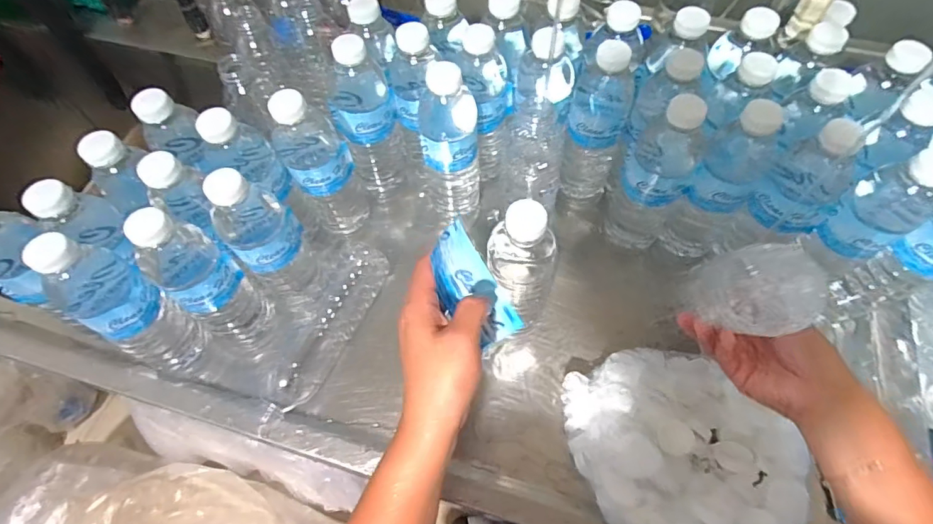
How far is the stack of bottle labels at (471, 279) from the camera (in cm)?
36.9
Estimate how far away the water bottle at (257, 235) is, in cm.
47.8
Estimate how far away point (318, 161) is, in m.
0.49
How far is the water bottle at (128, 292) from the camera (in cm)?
44.5
